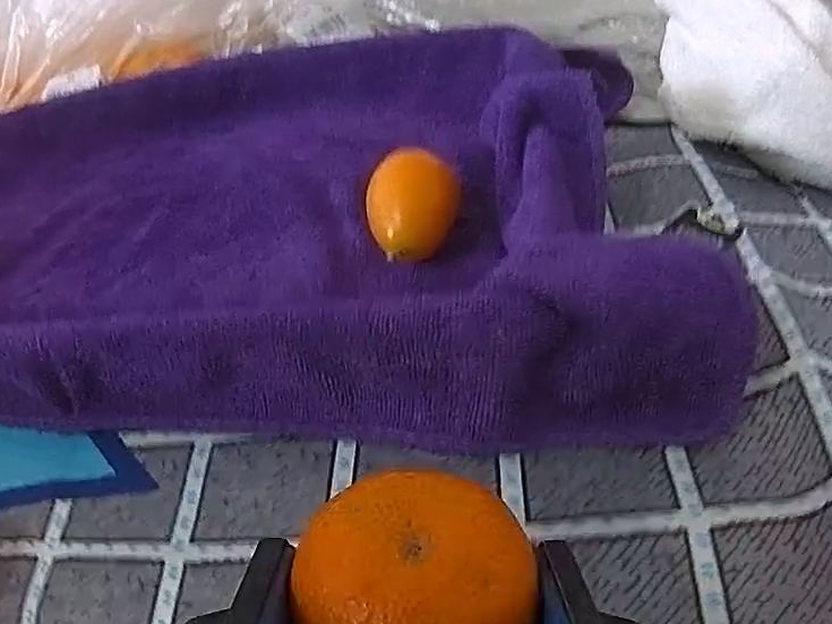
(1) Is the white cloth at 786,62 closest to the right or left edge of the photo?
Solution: right
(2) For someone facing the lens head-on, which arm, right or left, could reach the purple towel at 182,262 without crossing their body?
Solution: right
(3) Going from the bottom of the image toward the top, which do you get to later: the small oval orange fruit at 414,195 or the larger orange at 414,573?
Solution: the small oval orange fruit
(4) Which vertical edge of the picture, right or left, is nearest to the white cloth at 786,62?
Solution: right
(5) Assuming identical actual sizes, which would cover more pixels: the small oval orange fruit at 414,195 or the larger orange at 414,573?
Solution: the larger orange
